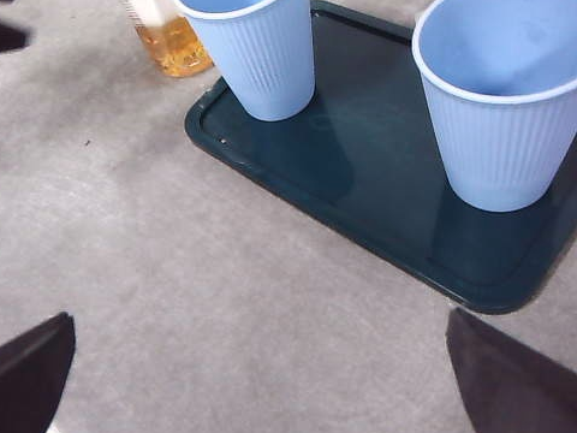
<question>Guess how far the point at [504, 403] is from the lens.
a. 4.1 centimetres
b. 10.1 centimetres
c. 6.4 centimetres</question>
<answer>b. 10.1 centimetres</answer>
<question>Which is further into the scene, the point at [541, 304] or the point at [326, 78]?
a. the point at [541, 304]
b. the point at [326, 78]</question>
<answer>b. the point at [326, 78]</answer>
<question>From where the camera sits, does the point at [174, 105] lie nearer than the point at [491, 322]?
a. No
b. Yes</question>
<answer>a. No</answer>
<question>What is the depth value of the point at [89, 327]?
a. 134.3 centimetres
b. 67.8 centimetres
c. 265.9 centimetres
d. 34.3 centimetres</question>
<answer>d. 34.3 centimetres</answer>
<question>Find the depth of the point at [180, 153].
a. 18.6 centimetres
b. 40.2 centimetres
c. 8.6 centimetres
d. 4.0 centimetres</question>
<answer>b. 40.2 centimetres</answer>
